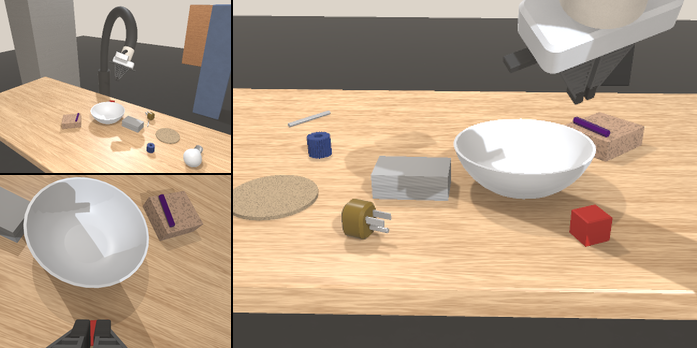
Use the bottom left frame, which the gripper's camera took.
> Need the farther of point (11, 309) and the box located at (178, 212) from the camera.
the box located at (178, 212)
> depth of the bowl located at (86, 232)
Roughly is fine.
27 centimeters
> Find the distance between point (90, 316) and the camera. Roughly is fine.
23 centimeters
